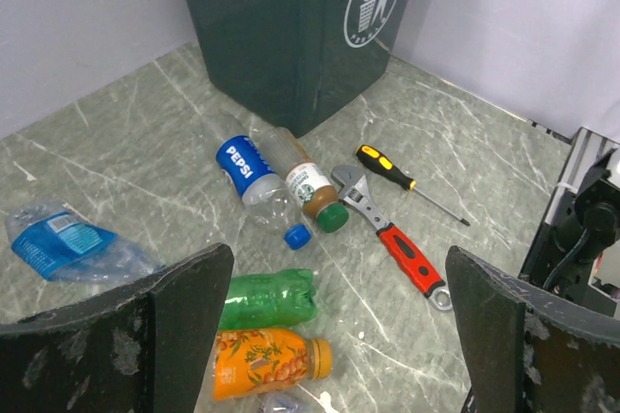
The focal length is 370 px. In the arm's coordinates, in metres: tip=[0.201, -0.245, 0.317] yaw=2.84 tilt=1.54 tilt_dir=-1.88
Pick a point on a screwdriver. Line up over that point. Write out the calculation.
Screwdriver: at (370, 155)
Where the gripper would land: (310, 399)
Offset right in the image ~ 0.063 m
Offset up in the image ~ 0.325 m
Image right, in the arm's axes = (cos(yaw), sin(yaw)) = (cos(2.84), sin(2.84)) = (-0.955, 0.297)
Image up, in the arm's axes = (-sin(yaw), cos(yaw)) = (-0.297, -0.955)
Move = offset right * image right + offset up * image up = 0.063 * (-0.955, 0.297) + 0.325 * (-0.297, -0.955) = (-0.157, -0.292) m
Goal = tip + move = (0.201, -0.245) + (-0.157, -0.292) = (0.044, -0.537) m
Distance to move = sqrt((-0.157)**2 + (-0.292)**2) = 0.332 m
Already lined up (within 0.02 m)? 0.332 >= 0.02, so no
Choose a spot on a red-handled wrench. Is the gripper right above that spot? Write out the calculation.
Red-handled wrench: at (347, 174)
Where the gripper would land: (310, 399)
Offset right in the image ~ 0.031 m
Offset up in the image ~ 0.298 m
Image right, in the arm's axes = (cos(yaw), sin(yaw)) = (cos(2.84), sin(2.84)) = (-0.955, 0.297)
Image up, in the arm's axes = (-sin(yaw), cos(yaw)) = (-0.297, -0.955)
Move = offset right * image right + offset up * image up = 0.031 * (-0.955, 0.297) + 0.298 * (-0.297, -0.955) = (-0.118, -0.275) m
Goal = tip + move = (0.201, -0.245) + (-0.118, -0.275) = (0.083, -0.520) m
Distance to move = sqrt((-0.118)**2 + (-0.275)**2) = 0.299 m
Lined up (within 0.02 m)? 0.299 >= 0.02, so no
